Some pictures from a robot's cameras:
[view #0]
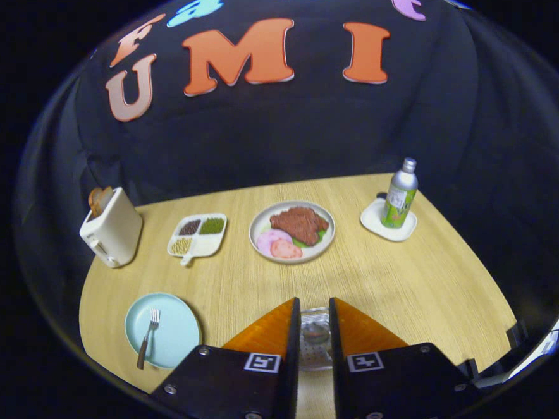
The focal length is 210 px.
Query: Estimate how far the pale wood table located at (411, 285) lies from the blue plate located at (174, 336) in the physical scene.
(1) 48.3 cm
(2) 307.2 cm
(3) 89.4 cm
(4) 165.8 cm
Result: 1
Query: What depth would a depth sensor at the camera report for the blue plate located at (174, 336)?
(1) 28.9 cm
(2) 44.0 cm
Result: 1
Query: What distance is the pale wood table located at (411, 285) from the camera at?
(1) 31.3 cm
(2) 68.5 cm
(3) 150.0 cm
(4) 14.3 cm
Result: 1
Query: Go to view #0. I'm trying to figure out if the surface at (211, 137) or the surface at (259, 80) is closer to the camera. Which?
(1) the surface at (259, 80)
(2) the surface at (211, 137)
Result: 1
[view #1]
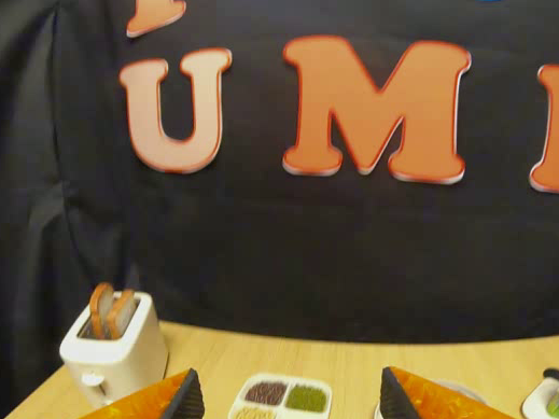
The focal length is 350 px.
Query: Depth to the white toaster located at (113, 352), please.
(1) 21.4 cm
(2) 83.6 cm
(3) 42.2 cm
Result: 3
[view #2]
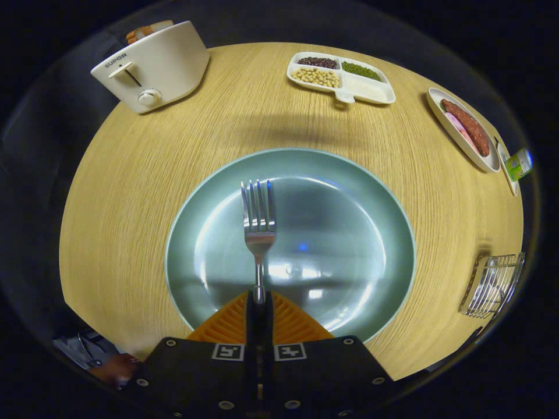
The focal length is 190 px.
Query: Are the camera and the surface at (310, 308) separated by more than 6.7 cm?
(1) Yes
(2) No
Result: 1
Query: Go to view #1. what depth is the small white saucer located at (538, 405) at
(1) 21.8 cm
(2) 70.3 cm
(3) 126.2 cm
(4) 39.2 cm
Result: 4
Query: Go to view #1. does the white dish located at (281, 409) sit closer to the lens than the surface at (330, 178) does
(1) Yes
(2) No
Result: 1
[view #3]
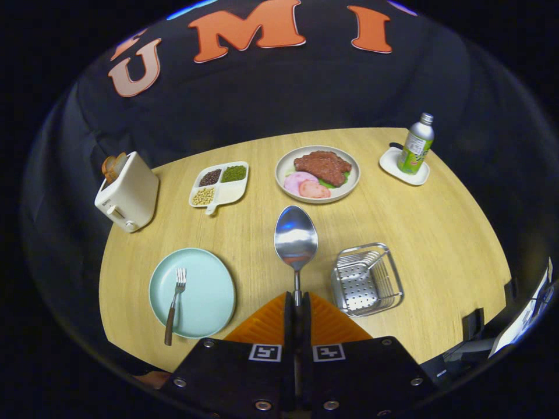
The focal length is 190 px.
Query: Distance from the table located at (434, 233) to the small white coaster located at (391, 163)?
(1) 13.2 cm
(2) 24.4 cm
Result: 2
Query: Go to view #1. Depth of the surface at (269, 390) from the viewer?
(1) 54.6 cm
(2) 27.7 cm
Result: 1
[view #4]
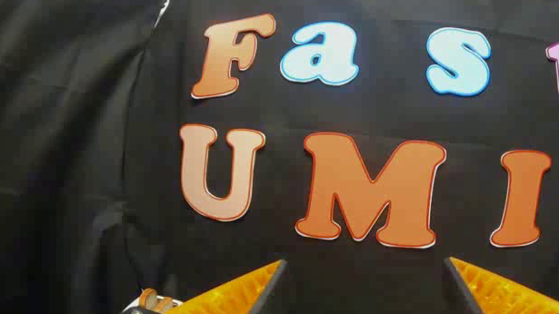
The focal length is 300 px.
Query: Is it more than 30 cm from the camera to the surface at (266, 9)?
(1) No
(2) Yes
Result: 2
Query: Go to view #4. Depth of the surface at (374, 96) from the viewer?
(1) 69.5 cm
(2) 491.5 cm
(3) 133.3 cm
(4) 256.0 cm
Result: 1
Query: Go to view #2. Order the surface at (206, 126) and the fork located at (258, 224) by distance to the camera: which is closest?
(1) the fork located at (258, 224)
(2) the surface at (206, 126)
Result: 1
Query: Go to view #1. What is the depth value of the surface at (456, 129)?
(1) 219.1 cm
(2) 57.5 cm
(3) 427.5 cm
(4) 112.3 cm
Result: 2
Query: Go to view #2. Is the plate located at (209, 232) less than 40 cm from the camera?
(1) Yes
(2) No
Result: 1
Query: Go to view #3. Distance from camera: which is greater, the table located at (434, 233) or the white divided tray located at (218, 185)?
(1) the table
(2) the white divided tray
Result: 2
